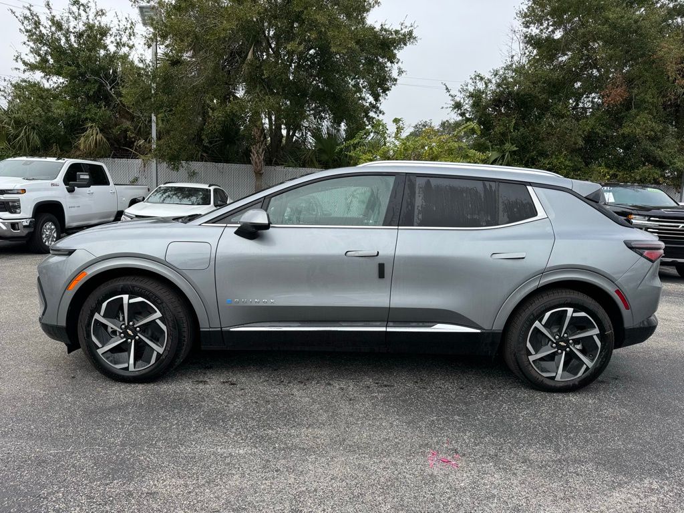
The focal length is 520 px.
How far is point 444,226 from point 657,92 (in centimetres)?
2046

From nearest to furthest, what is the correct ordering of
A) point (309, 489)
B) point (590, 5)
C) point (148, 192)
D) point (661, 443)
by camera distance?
1. point (309, 489)
2. point (661, 443)
3. point (148, 192)
4. point (590, 5)

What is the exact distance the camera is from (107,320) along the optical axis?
3.71 m

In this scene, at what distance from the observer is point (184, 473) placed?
2.70 meters

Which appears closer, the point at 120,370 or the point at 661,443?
the point at 661,443

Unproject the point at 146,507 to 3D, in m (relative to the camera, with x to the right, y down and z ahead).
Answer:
(-0.92, 1.18, 2.41)

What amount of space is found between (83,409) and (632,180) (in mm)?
21711

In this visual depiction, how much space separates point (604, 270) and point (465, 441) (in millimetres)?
1652

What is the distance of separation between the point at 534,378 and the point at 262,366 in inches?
84.0

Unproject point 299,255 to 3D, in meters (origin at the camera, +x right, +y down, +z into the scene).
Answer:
(-0.30, -0.01, 3.67)

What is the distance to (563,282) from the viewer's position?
12.5 feet

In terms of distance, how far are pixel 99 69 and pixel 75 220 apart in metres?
11.1

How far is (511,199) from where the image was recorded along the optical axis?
12.7 ft

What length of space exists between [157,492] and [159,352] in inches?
53.2

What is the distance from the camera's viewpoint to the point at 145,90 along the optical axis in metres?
14.9

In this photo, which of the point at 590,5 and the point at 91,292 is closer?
the point at 91,292

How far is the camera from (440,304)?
3707mm

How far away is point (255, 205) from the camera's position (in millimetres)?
3824

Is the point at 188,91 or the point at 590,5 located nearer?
the point at 188,91

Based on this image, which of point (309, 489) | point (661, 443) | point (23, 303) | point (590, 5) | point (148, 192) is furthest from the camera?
point (590, 5)

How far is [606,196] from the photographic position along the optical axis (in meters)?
10.6

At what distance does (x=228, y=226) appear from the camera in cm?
378

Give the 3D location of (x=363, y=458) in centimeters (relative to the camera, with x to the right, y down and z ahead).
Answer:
(12, 113, 289)
